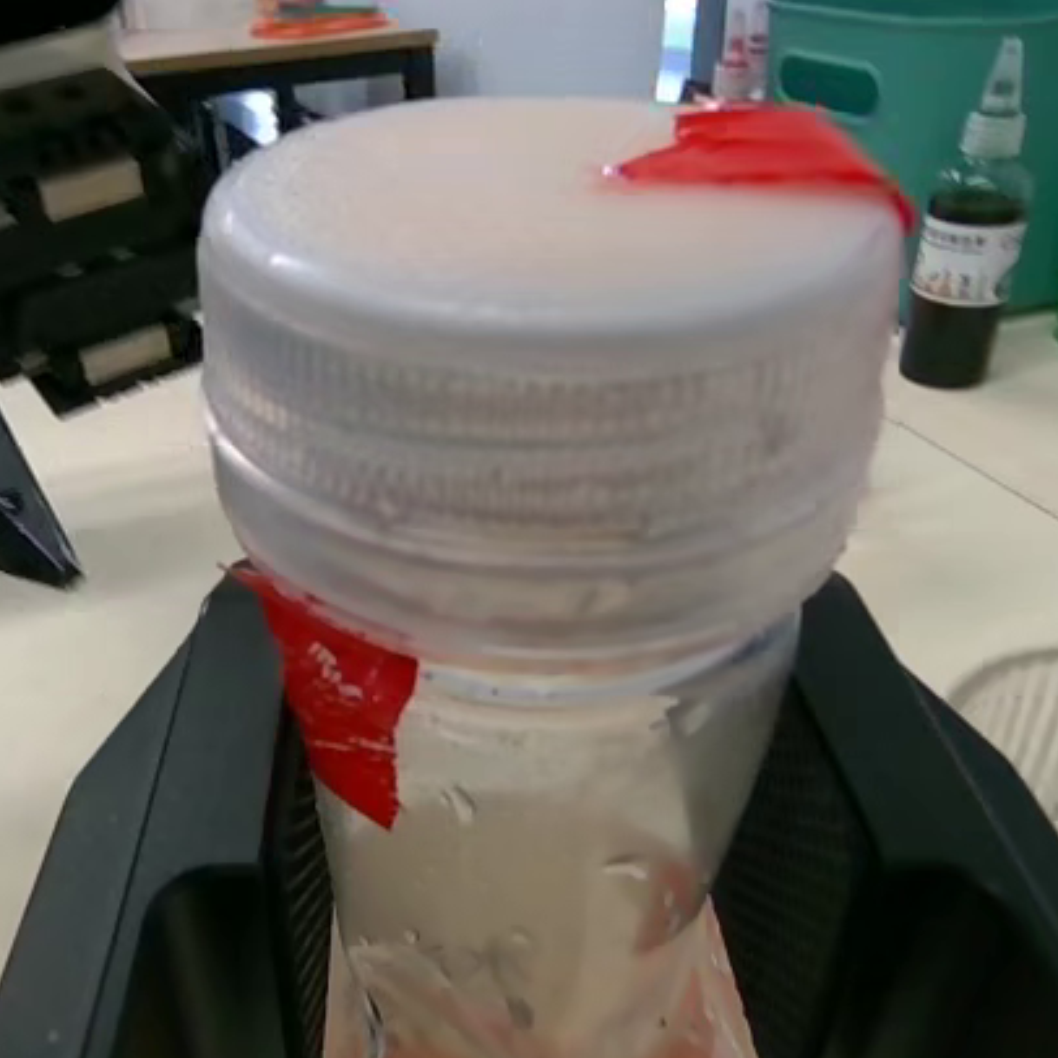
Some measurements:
Checking the bottle at [981, 199] against the red sticker at [350, 689], the one with less depth is the red sticker.
Judging from the image, the bottle at [981, 199] is about 0.15 m long.
